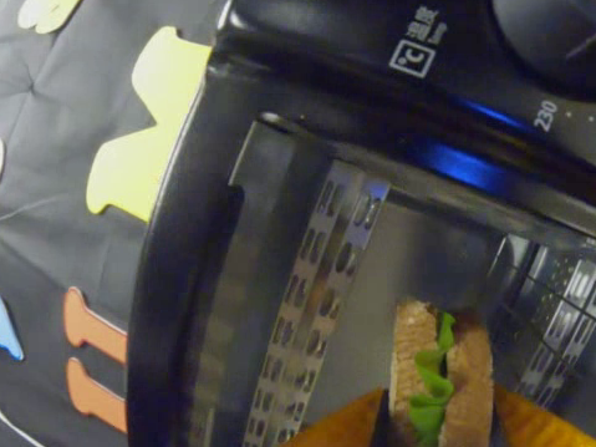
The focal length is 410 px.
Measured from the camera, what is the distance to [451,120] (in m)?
0.058

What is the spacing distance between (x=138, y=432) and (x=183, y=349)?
0.041 meters

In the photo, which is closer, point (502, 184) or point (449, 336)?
point (502, 184)

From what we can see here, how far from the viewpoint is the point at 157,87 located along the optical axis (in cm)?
60.5

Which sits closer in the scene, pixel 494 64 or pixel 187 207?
pixel 494 64

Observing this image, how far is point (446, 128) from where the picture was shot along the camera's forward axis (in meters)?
0.060

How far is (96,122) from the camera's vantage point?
0.647 metres

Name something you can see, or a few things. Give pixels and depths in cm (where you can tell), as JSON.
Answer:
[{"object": "wire rack", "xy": [577, 311]}, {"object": "brown-bread sandwich", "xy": [441, 372], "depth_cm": 11.6}]

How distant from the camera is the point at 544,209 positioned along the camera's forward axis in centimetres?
6.2

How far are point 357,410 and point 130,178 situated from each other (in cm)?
59.5

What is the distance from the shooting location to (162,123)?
1.962 feet

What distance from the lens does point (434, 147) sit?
6.4 cm

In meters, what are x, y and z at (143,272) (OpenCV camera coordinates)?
(-0.035, 0.011, 0.084)

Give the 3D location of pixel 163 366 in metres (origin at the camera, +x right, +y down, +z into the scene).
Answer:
(-0.036, 0.038, 0.090)

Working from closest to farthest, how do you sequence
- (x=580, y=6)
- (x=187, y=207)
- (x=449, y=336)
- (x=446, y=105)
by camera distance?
(x=580, y=6)
(x=446, y=105)
(x=187, y=207)
(x=449, y=336)

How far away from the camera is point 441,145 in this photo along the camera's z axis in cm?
6.3

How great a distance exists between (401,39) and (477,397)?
0.107m
